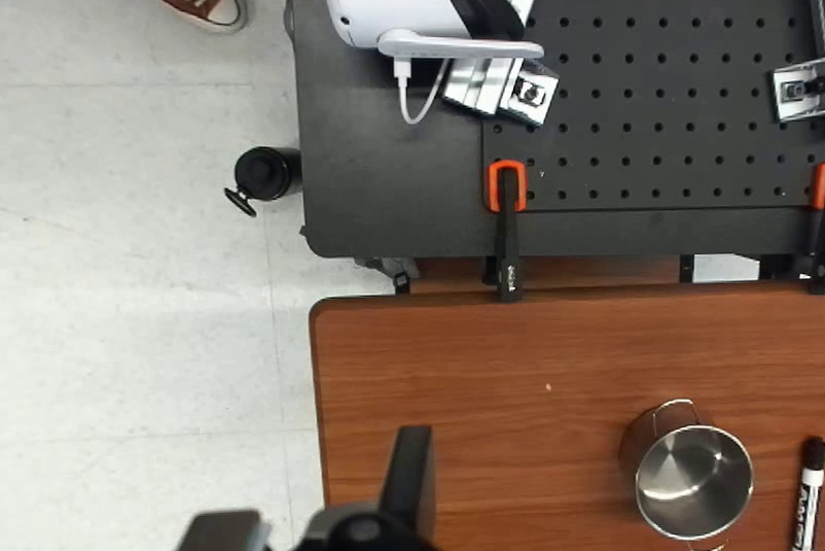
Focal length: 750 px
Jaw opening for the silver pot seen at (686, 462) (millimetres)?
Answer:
115
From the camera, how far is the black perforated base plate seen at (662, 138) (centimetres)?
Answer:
60.8
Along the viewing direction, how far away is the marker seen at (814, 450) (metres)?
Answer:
0.685
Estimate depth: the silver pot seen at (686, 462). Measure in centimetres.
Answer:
66.9
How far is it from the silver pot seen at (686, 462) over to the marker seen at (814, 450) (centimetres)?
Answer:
12.1
